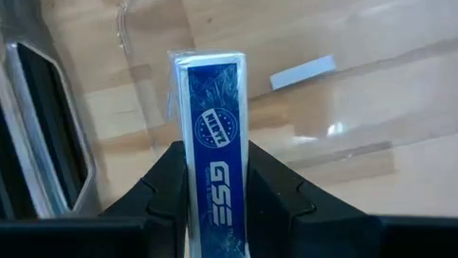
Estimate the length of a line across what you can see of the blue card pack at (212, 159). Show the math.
Actual span: about 1.7 cm
Endpoints: (186, 160), (247, 159)
Span in pixels = sqrt((247 - 186)^2 + (160 - 159)^2) = 61 px
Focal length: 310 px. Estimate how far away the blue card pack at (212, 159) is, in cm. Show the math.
Distance = focal length * actual span / span in pixels = 310 * 1.7 / 61 = 8.6 cm
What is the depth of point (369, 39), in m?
0.185
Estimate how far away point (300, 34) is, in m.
0.192
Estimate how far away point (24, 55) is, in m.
0.213
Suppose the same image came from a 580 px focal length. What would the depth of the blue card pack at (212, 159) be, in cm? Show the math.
Distance = focal length * actual span / span in pixels = 580 * 1.7 / 61 = 16.2 cm
